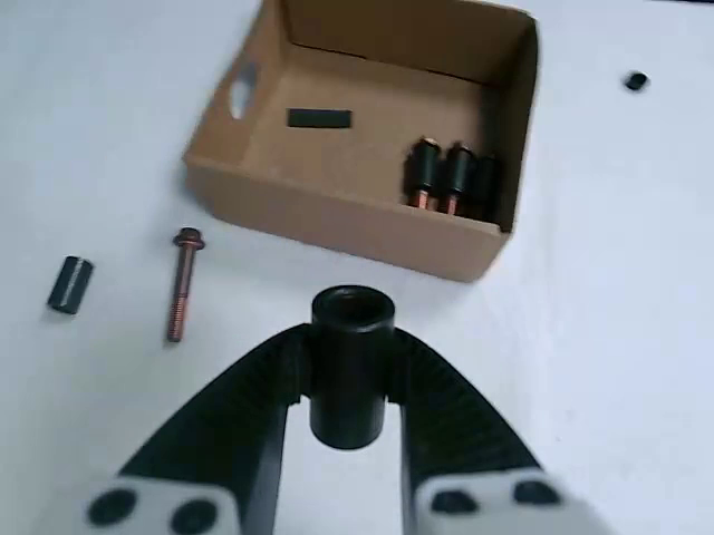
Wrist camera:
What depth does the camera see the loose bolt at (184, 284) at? About 0.316 m.
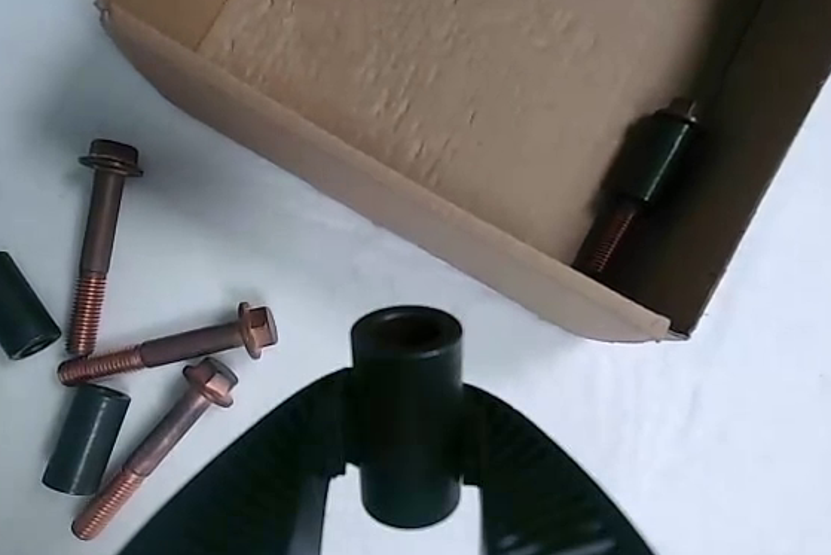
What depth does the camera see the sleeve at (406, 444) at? About 0.123 m.
